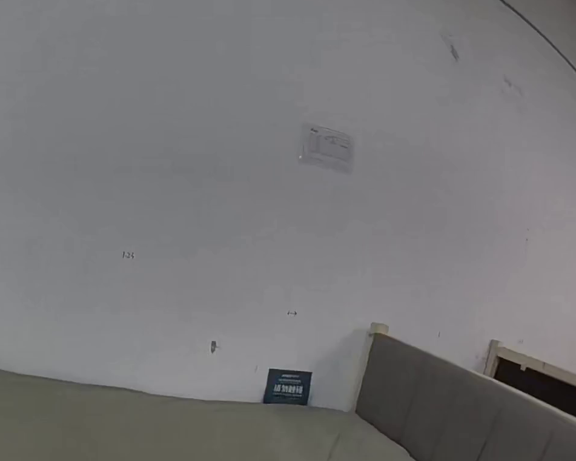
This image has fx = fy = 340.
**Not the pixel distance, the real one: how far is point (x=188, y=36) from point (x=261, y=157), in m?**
roughly 0.572 meters

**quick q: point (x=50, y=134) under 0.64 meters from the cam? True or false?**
false

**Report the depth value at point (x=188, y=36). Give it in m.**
roughly 1.214 meters

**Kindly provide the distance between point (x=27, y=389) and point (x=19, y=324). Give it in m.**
roughly 0.276 meters

